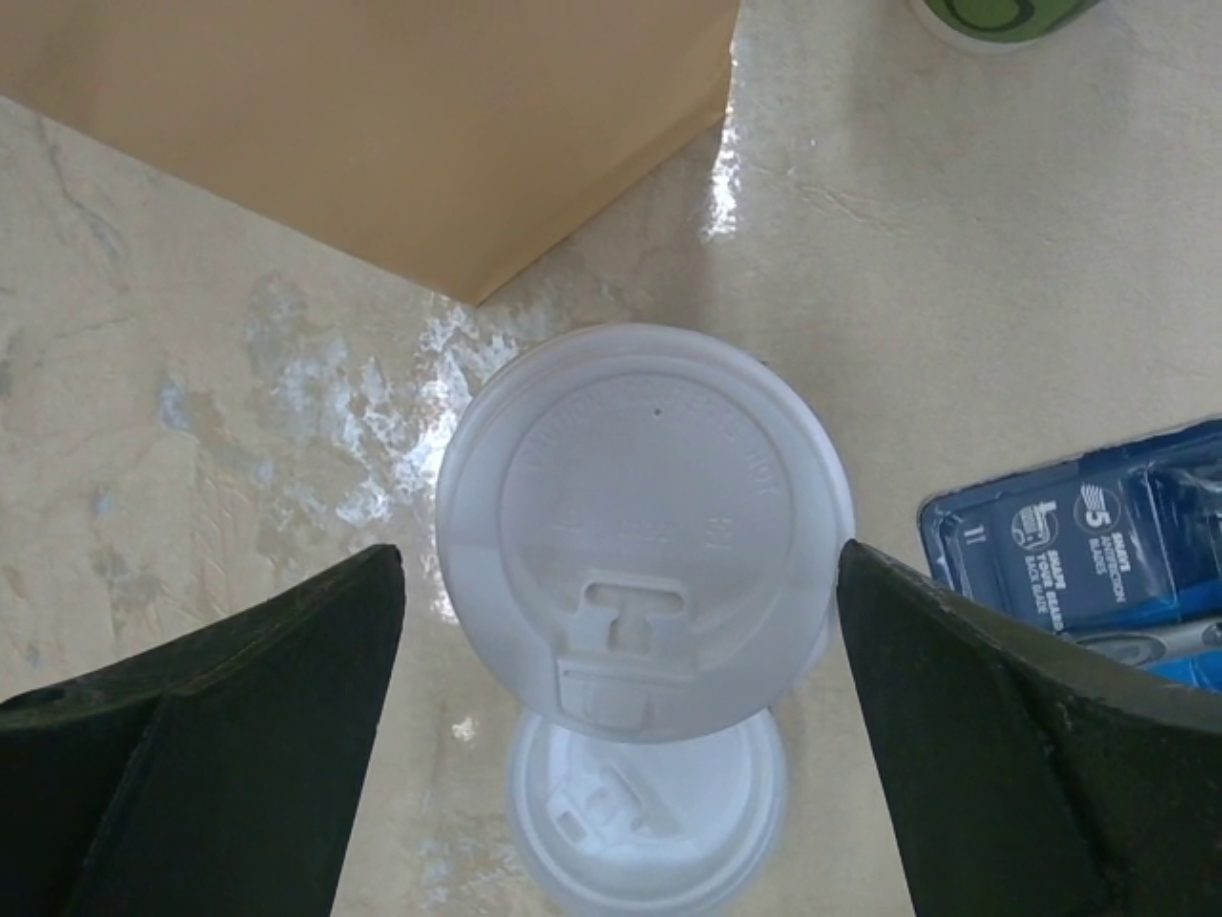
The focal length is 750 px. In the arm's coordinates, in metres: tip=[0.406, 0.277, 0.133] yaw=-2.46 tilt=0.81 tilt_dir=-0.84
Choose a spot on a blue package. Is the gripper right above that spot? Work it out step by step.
Blue package: at (1093, 545)
Spot straight below the gripper: (619, 560)
Offset right in the image ≈ 0.156 m
Offset up in the image ≈ -0.014 m
Image right, in the arm's axes = (cos(yaw), sin(yaw)) = (cos(-2.46), sin(-2.46)) = (-0.777, -0.630)
Image up, in the arm's axes = (-sin(yaw), cos(yaw)) = (0.630, -0.777)
Move = offset right × image right + offset up × image up = 0.156 × (-0.777, -0.630) + (-0.014) × (0.630, -0.777) = (-0.130, -0.087) m
New position = tip + move = (0.406, 0.277) + (-0.130, -0.087) = (0.276, 0.190) m
Length of the move = √((-0.130)² + (-0.087)²) = 0.156 m
Lined up (within 0.02 m)? 0.156 ≥ 0.02, so no
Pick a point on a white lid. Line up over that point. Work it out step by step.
White lid: at (646, 511)
Spot straight below the gripper: (619, 560)
Offset right in the image ≈ 0.005 m
Offset up in the image ≈ 0.010 m
Image right, in the arm's axes = (cos(yaw), sin(yaw)) = (cos(-2.46), sin(-2.46)) = (-0.777, -0.630)
Image up, in the arm's axes = (-sin(yaw), cos(yaw)) = (0.630, -0.777)
Move = offset right × image right + offset up × image up = 0.005 × (-0.777, -0.630) + 0.010 × (0.630, -0.777) = (0.002, -0.011) m
New position = tip + move = (0.406, 0.277) + (0.002, -0.011) = (0.408, 0.266) m
Length of the move = √(0.002² + (-0.011)²) = 0.011 m
Lined up to begin with (within 0.02 m)? 0.011 < 0.02, so yes
